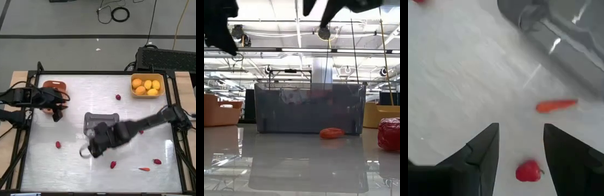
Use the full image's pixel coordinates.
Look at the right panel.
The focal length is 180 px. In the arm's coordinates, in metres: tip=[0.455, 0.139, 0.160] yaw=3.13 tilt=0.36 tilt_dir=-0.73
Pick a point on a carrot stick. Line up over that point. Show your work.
Carrot stick: pixel (556, 105)
Spot straight below the gripper: (543, 99)
Error right in the image ≈ 0.020 m
Error up in the image ≈ -0.007 m
Image right, in the arm's axes = (cos(yaw), sin(yaw)) = (cos(3.13), sin(3.13)) = (-1.000, 0.012)
Image up, in the arm's axes = (-sin(yaw), cos(yaw)) = (-0.012, -1.000)
Move = error right × image right + error up × image up = 0.020 × (-1.000, 0.012) + (-0.007) × (-0.012, -1.000) = (-0.020, 0.007) m
New position = tip + move = (0.455, 0.139) + (-0.020, 0.007) = (0.435, 0.146) m
Length of the move = √((-0.020)² + 0.007²) = 0.021 m
Already lined up (within 0.02 m)? 0.021 ≥ 0.02, so no
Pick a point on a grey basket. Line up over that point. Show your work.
Grey basket: pixel (603, 44)
Spot straight below the gripper: (543, 99)
Error right in the image ≈ 0.078 m
Error up in the image ≈ 0.077 m
Image right, in the arm's axes = (cos(yaw), sin(yaw)) = (cos(3.13), sin(3.13)) = (-1.000, 0.012)
Image up, in the arm's axes = (-sin(yaw), cos(yaw)) = (-0.012, -1.000)
Move = error right × image right + error up × image up = 0.078 × (-1.000, 0.012) + 0.077 × (-0.012, -1.000) = (-0.079, -0.076) m
New position = tip + move = (0.455, 0.139) + (-0.079, -0.076) = (0.376, 0.063) m
Length of the move = √((-0.079)² + (-0.076)²) = 0.110 m
Already lined up (within 0.02 m)? 0.110 ≥ 0.02, so no
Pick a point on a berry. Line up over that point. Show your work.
Berry: pixel (528, 171)
Spot straight below the gripper: (543, 99)
Error right in the image ≈ -0.015 m
Error up in the image ≈ -0.099 m
Image right, in the arm's axes = (cos(yaw), sin(yaw)) = (cos(3.13), sin(3.13)) = (-1.000, 0.012)
Image up, in the arm's axes = (-sin(yaw), cos(yaw)) = (-0.012, -1.000)
Move = error right × image right + error up × image up = -0.015 × (-1.000, 0.012) + (-0.099) × (-0.012, -1.000) = (0.016, 0.099) m
New position = tip + move = (0.455, 0.139) + (0.016, 0.099) = (0.471, 0.238) m
Length of the move = √(0.016² + 0.099²) = 0.100 m
Already lined up (within 0.02 m)? 0.100 ≥ 0.02, so no
